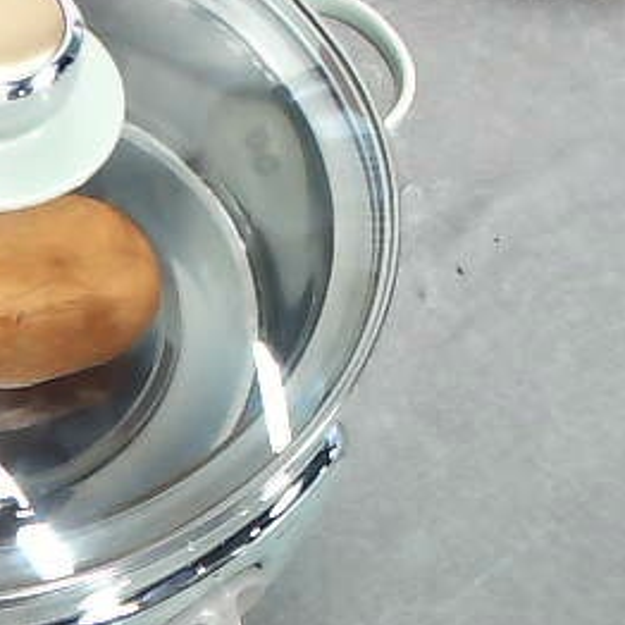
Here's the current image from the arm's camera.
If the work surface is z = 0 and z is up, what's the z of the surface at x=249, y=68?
About 11.6 centimetres.
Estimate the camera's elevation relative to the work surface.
About 39.7 centimetres.
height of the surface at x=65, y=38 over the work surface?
About 19.5 centimetres.
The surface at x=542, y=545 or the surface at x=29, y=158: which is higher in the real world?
The surface at x=29, y=158.
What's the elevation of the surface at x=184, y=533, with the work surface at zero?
About 12.9 centimetres.
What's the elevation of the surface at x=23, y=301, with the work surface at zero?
About 9.9 centimetres.
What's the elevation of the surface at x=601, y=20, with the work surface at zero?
About 0.0 centimetres.
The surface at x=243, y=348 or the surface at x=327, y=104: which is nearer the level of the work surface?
The surface at x=243, y=348.
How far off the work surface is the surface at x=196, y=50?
About 10.7 centimetres.
